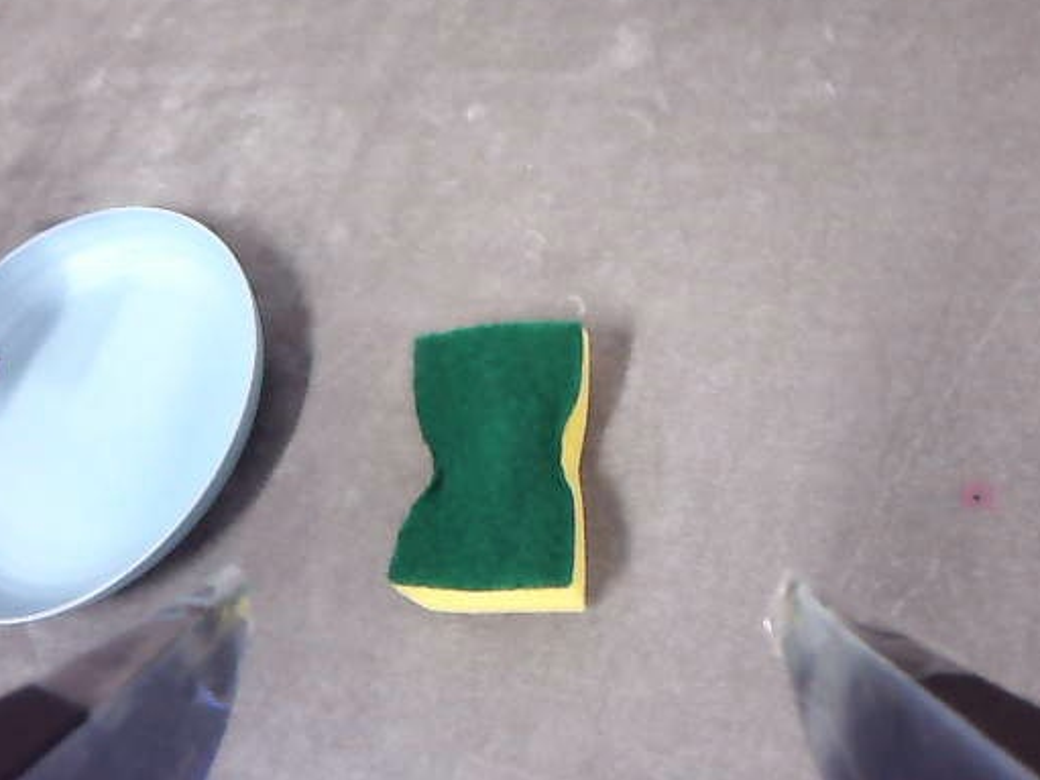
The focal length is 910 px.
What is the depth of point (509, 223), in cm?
40.0
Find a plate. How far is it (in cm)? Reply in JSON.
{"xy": [55, 426], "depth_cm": 43.1}
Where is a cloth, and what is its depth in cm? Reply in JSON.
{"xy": [495, 463], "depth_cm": 31.8}
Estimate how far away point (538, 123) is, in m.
0.417
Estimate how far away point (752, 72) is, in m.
0.390
